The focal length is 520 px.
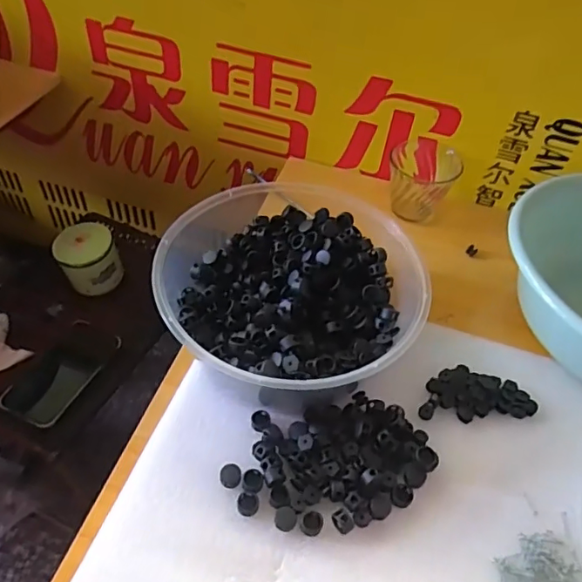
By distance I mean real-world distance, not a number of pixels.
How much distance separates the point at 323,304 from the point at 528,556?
0.899 feet

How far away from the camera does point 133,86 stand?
0.793m

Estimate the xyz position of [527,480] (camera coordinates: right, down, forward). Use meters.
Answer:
(0.210, 0.168, 0.463)

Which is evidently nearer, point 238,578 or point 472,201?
point 238,578

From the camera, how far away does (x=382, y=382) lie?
1.665 feet

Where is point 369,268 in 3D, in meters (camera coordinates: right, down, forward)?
(0.081, -0.023, 0.534)

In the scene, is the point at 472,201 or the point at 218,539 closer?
the point at 218,539

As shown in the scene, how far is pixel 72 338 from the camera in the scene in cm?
77.3

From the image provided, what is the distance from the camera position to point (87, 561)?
1.299ft

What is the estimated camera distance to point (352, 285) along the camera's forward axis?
0.533 meters

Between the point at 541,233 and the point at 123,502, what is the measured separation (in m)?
0.513

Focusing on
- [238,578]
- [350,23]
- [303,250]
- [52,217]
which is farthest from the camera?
[52,217]

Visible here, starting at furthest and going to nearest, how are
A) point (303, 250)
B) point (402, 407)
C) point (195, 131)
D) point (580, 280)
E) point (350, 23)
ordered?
point (195, 131)
point (350, 23)
point (580, 280)
point (303, 250)
point (402, 407)

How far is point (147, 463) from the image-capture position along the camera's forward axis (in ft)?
1.467

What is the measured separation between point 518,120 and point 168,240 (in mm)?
444

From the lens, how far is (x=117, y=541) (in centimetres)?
40.5

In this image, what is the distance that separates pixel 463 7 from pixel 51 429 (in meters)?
0.765

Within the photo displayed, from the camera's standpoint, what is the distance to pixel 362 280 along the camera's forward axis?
53.5 cm

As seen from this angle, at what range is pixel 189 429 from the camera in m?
0.465

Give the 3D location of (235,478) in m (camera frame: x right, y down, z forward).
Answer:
(-0.046, 0.158, 0.438)

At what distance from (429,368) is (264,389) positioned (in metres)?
0.170

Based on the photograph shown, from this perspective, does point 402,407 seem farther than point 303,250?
No

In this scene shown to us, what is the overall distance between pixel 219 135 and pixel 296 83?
164 millimetres
